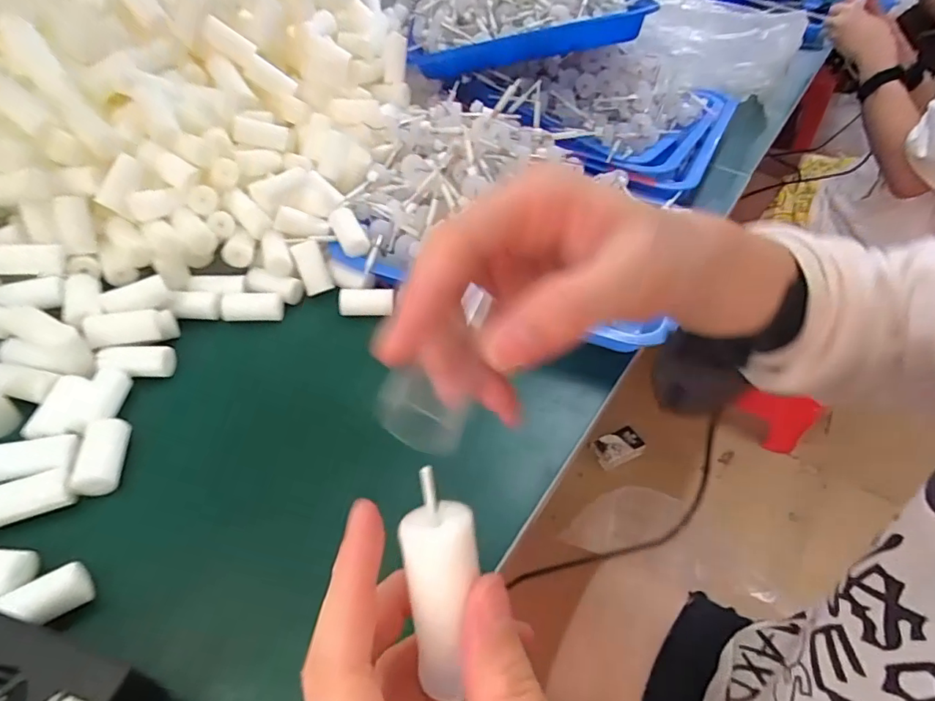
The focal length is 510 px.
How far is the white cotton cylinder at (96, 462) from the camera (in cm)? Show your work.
Edges: (110, 418), (90, 496)
Actual span: about 4.5 cm
Apparent span = sqrt((110 - 90)^2 + (496 - 418)^2) = 81 px
Distance from the camera = focal length * actual span / apparent span = 510 * 4.5 / 81 = 28.3 cm
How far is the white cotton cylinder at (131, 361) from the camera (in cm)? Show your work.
Edges: (95, 361), (177, 361)
Actual span: about 5.4 cm
Apparent span = 177 - 95 = 82 px
Distance from the camera = focal length * actual span / apparent span = 510 * 5.4 / 82 = 33.6 cm
